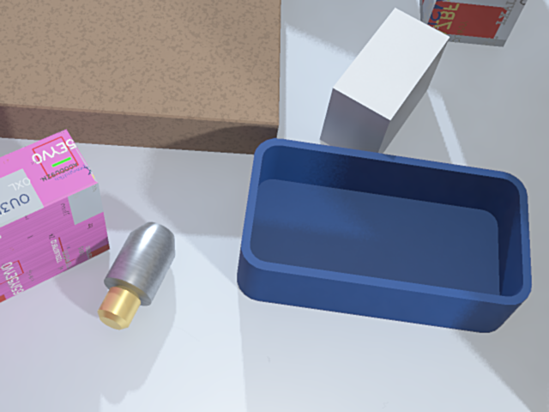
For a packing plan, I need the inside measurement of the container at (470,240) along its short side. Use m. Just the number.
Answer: 0.052
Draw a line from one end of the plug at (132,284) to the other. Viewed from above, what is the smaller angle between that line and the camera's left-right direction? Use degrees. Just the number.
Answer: 69
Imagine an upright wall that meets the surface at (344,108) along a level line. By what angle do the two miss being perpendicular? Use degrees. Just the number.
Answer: 90
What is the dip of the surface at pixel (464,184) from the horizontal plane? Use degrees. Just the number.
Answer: 90
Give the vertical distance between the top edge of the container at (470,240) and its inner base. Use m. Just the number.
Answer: 0.027
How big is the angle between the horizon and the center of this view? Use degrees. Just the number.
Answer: 60
